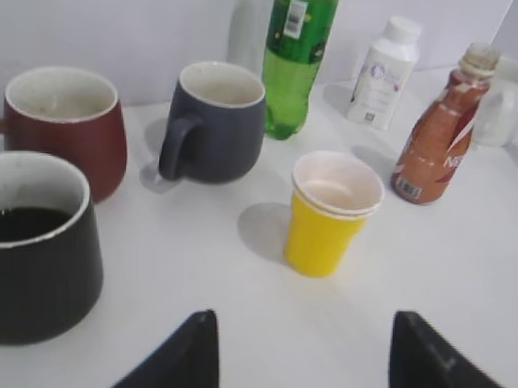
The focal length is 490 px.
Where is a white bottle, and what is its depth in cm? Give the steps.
Pixel: (384, 72)
Endpoints: (363, 123), (407, 20)
Size in the image = sqrt((407 - 363)**2 + (123 - 20)**2) = 112 px
Actual size ~ 12.5 cm
Depth = focal length * actual size / size in the image = 490 * 12.5 / 112 = 54.7 cm
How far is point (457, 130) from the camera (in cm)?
44.3
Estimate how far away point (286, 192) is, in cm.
47.4
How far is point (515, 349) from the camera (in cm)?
39.0
